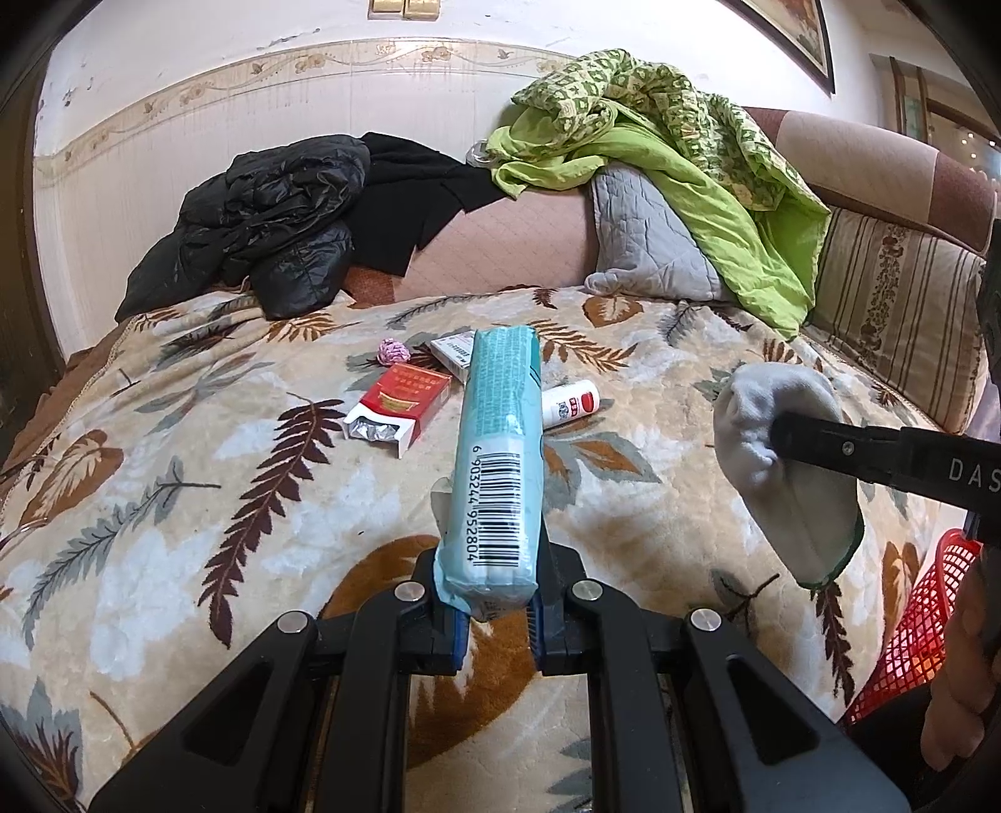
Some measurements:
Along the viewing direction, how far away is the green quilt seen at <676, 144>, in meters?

Roughly 0.633 m.

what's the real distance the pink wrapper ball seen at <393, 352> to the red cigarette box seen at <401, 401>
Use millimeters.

Roughly 100 mm.

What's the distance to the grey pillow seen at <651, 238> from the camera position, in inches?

Roughly 23.0 in.

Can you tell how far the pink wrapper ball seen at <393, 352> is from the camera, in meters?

Roughly 0.381 m.

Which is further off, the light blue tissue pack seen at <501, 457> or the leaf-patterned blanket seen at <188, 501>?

The leaf-patterned blanket.

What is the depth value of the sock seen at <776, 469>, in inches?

Roughly 5.0 in.

